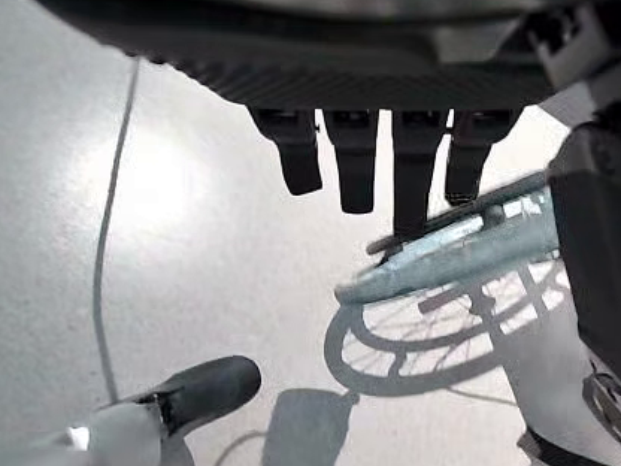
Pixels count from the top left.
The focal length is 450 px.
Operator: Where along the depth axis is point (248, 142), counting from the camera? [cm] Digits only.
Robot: 70.1
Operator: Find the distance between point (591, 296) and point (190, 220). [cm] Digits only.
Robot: 62.6
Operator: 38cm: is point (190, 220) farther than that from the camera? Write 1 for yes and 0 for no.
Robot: 1
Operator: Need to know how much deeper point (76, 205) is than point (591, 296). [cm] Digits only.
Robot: 58.1
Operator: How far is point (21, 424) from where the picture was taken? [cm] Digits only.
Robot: 57.1
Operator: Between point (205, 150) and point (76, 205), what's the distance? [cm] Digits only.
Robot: 17.3
